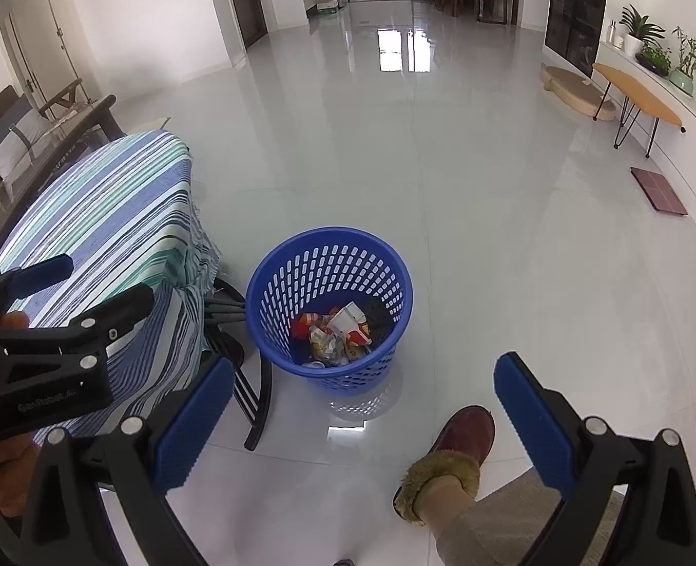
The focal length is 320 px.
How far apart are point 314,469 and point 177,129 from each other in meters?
1.853

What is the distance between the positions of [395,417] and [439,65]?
6.403 feet

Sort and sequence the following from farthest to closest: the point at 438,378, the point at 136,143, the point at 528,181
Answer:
the point at 528,181 → the point at 438,378 → the point at 136,143

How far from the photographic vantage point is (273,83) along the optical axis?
1.660 meters

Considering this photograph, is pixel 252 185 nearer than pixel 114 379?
No

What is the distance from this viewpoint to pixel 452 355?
0.650 meters

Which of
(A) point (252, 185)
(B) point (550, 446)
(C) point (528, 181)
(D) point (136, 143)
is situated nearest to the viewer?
(B) point (550, 446)

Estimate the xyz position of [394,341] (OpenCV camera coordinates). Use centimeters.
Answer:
(6.2, 7.8, 41.6)

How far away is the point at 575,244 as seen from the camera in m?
0.759

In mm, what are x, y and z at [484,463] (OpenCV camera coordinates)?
(268, 364, 515)

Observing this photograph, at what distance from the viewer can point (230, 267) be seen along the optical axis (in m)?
0.870

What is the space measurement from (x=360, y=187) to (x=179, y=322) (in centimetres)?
79.4

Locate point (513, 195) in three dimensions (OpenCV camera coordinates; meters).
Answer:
(0.530, -0.279, 0.888)

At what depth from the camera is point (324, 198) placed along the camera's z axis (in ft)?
3.206

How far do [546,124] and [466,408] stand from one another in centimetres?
132.8

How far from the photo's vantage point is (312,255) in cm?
57.4

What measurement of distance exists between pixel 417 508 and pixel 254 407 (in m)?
0.371

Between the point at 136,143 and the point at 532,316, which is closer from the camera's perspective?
the point at 136,143

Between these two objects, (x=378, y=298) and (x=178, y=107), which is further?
(x=178, y=107)

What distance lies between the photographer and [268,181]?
1.072m

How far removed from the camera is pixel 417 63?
5.313 ft

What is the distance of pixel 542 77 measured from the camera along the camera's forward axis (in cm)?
137.8

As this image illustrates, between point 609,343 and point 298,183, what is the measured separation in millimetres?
1070
